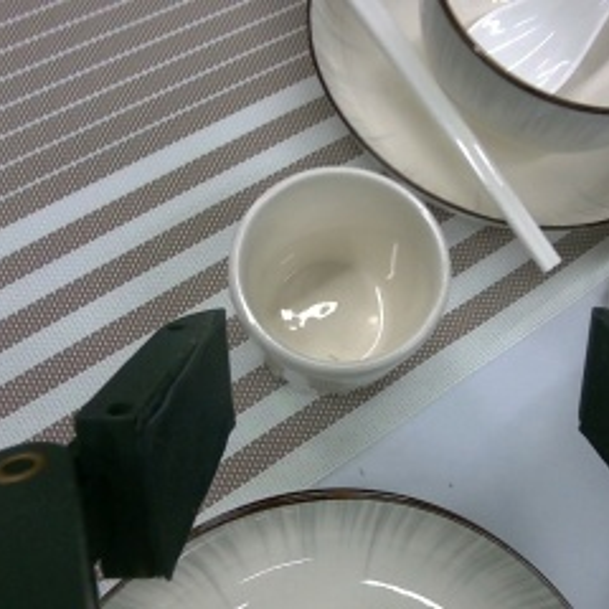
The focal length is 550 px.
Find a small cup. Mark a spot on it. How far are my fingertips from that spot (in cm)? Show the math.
Where the fingertips would meet: pixel (412, 341), depth ~ 11.4 cm
Small cup: pixel (338, 275), depth ~ 22.6 cm
Forward = object depth - fingertip depth = 22.6 - 11.4 = 11.2 cm
Right of the fingertips ~ -2.1 cm
Down from the fingertips ~ -2.0 cm
Distance = sqrt(forward**2 + right**2 + down**2) = sqrt(11.2**2 + (-2.1)**2 + (-2.0)**2) = 11.6 cm
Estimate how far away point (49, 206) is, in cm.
22.0
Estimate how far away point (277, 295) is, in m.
0.219
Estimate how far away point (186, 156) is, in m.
0.232
